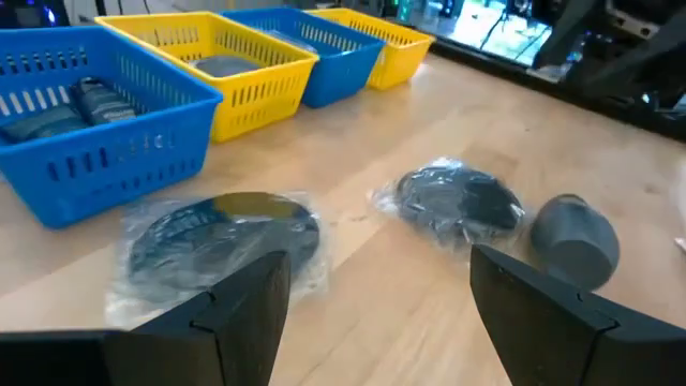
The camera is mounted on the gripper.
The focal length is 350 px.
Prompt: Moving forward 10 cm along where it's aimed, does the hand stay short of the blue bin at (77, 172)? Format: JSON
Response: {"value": false}

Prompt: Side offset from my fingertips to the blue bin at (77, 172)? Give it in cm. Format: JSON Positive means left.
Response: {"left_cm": 14.1}

